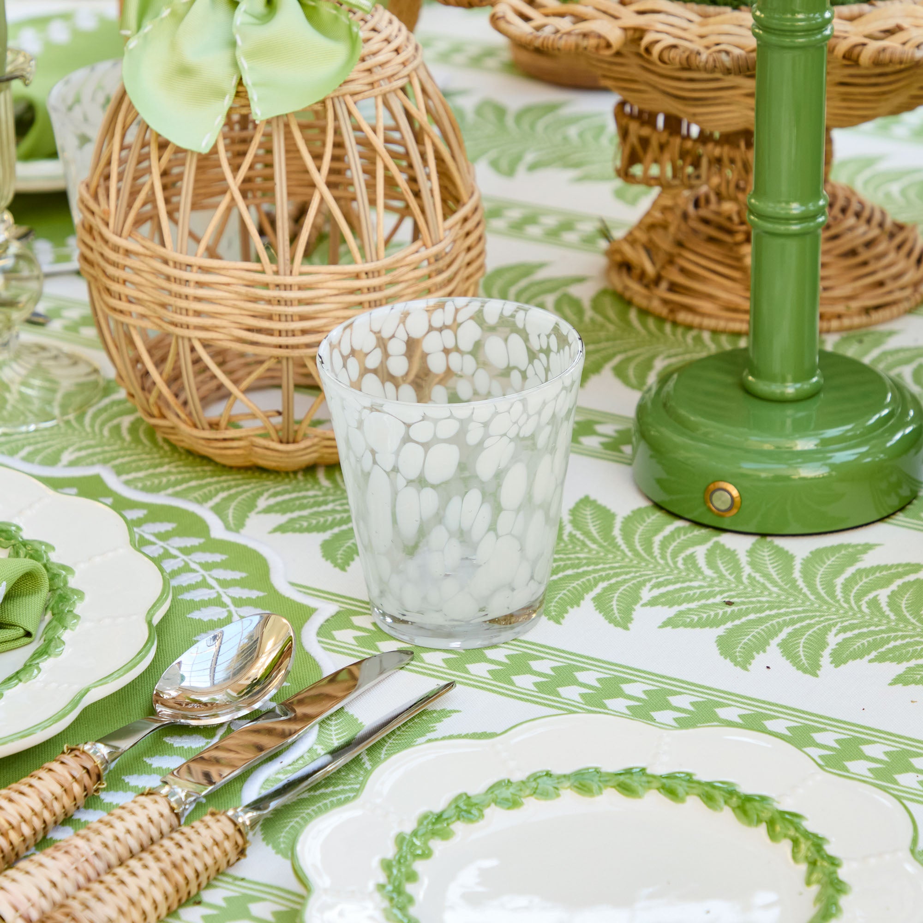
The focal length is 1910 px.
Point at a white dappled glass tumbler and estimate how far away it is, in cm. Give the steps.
Pixel: (453, 458)
Edges: (450, 298), (458, 647)
Apparent size = √((458 - 450)² + (647 - 298)²) = 349 px
Physical size ≈ 11.4 cm
Depth = focal length · physical size / apparent size = 1910 · 11.4 / 349 = 62.4 cm
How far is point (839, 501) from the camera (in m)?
0.702
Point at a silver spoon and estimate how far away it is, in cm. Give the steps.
Pixel: (211, 682)
Edges: (93, 758), (290, 630)
Apparent size = √((290 - 93)² + (758 - 630)²) = 235 px
Physical size ≈ 7.6 cm
Depth = focal length · physical size / apparent size = 1910 · 7.6 / 235 = 61.8 cm
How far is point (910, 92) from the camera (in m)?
0.768
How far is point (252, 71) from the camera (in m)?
0.671
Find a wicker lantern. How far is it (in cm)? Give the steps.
Pixel: (273, 250)
Edges: (122, 383), (443, 98)
Apparent size = √((443 - 122)² + (383 - 98)²) = 429 px
Physical size ≈ 16.2 cm
Depth = focal length · physical size / apparent size = 1910 · 16.2 / 429 = 72.1 cm
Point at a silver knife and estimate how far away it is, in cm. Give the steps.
Pixel: (273, 730)
Edges: (166, 796), (411, 650)
Apparent size = √((411 - 166)² + (796 - 650)²) = 285 px
Physical size ≈ 8.8 cm
Depth = focal length · physical size / apparent size = 1910 · 8.8 / 285 = 59.0 cm
